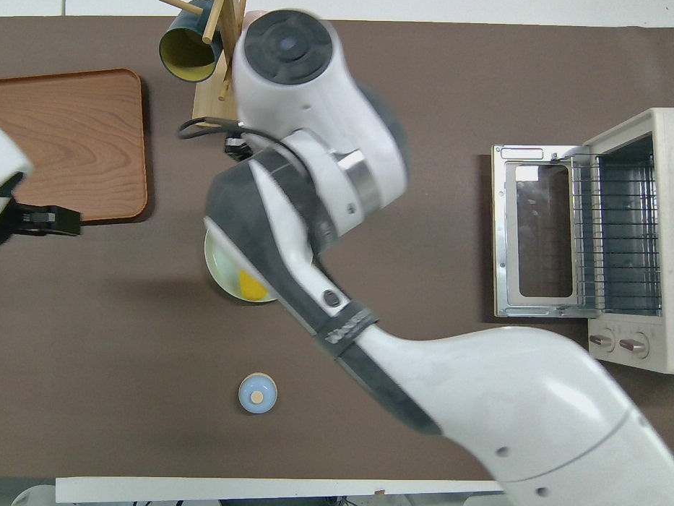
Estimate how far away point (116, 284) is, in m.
0.846
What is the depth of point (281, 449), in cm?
82.0
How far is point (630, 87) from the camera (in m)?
0.881
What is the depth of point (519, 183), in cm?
85.0
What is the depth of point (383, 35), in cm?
88.4
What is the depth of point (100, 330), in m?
0.841
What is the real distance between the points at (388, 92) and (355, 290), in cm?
35.6
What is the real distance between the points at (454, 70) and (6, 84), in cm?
79.5
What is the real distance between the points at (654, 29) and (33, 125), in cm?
111.3
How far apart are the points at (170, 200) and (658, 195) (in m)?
0.725
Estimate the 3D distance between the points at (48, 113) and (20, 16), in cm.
18.8
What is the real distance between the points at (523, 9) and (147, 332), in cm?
87.7
